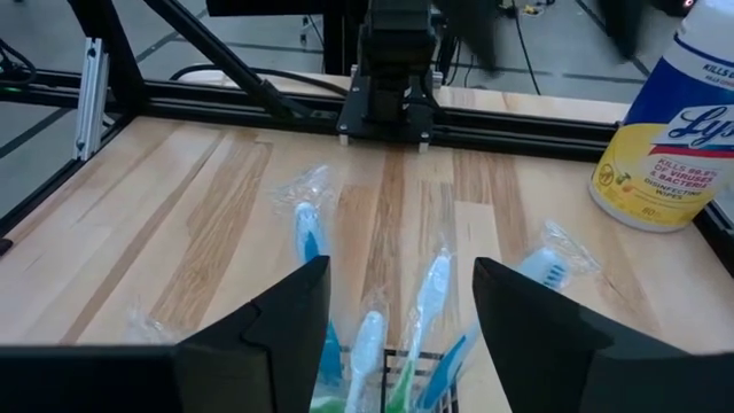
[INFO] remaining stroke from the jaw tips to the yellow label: 258 millimetres
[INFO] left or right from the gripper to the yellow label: right
